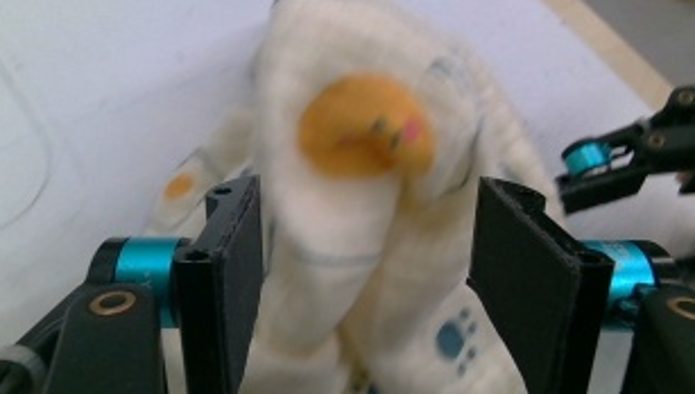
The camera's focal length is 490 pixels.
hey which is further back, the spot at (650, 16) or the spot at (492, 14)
the spot at (650, 16)
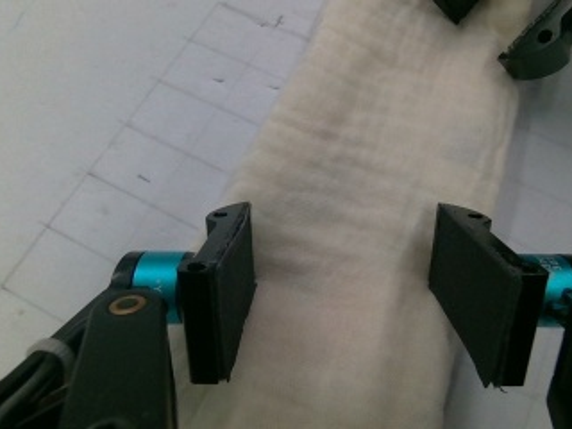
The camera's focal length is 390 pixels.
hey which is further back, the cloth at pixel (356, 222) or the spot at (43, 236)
the spot at (43, 236)
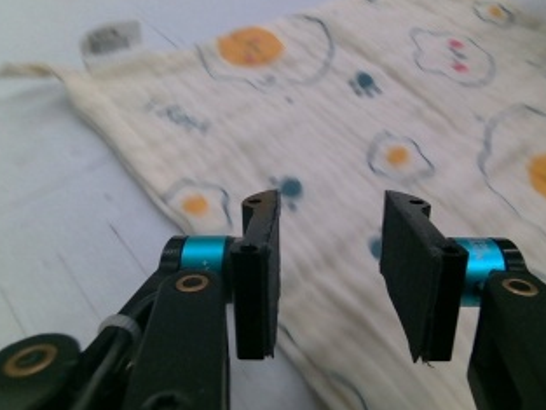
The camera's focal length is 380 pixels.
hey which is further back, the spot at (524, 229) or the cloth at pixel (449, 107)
the cloth at pixel (449, 107)
